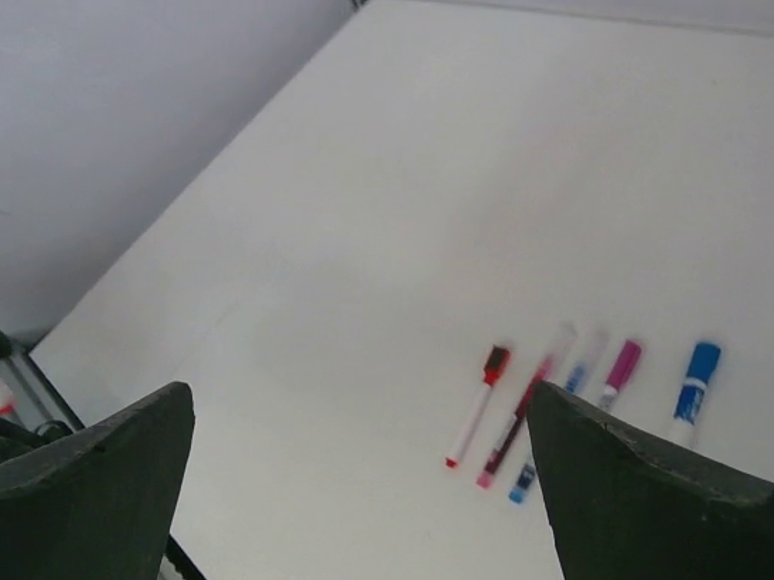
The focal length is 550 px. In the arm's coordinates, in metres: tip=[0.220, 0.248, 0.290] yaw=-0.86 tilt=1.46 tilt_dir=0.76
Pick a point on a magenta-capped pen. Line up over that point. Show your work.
Magenta-capped pen: pixel (631, 351)
Where the gripper would land: (513, 555)
Gap right in the picture ≈ 0.106 m
Gap up in the picture ≈ 0.133 m
Picture right, in the arm's axes = (cos(yaw), sin(yaw)) = (cos(-0.86), sin(-0.86)) = (0.652, -0.758)
Picture up, in the arm's axes = (-sin(yaw), cos(yaw)) = (0.758, 0.652)
Move = gap right · picture right + gap up · picture up = 0.106 · (0.652, -0.758) + 0.133 · (0.758, 0.652) = (0.170, 0.006) m
Target = tip + move = (0.220, 0.248) + (0.170, 0.006) = (0.390, 0.254) m
Length of the move = √(0.170² + 0.006²) = 0.170 m
Lined up already (within 0.02 m)? 0.170 ≥ 0.02, so no
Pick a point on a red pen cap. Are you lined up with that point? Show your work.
Red pen cap: pixel (498, 358)
Where the gripper would land: (513, 555)
Gap right in the picture ≈ 0.009 m (measured parallel to the ground, though from here the point appears left of the landing spot)
Gap up in the picture ≈ 0.145 m
Picture right, in the arm's axes = (cos(yaw), sin(yaw)) = (cos(-0.86), sin(-0.86)) = (0.652, -0.758)
Picture up, in the arm's axes = (-sin(yaw), cos(yaw)) = (0.758, 0.652)
Move = gap right · picture right + gap up · picture up = 0.009 · (0.652, -0.758) + 0.145 · (0.758, 0.652) = (0.116, 0.088) m
Target = tip + move = (0.220, 0.248) + (0.116, 0.088) = (0.336, 0.336) m
Length of the move = √(0.116² + 0.088²) = 0.146 m
Lined up (within 0.02 m)? 0.146 ≥ 0.02, so no
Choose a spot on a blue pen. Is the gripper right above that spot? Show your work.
Blue pen: pixel (580, 372)
Where the gripper would land: (513, 555)
Gap right in the picture ≈ 0.068 m
Gap up in the picture ≈ 0.125 m
Picture right, in the arm's axes = (cos(yaw), sin(yaw)) = (cos(-0.86), sin(-0.86)) = (0.652, -0.758)
Picture up, in the arm's axes = (-sin(yaw), cos(yaw)) = (0.758, 0.652)
Move = gap right · picture right + gap up · picture up = 0.068 · (0.652, -0.758) + 0.125 · (0.758, 0.652) = (0.139, 0.030) m
Target = tip + move = (0.220, 0.248) + (0.139, 0.030) = (0.359, 0.278) m
Length of the move = √(0.139² + 0.030²) = 0.142 m
Lined up (within 0.02 m)? 0.142 ≥ 0.02, so no
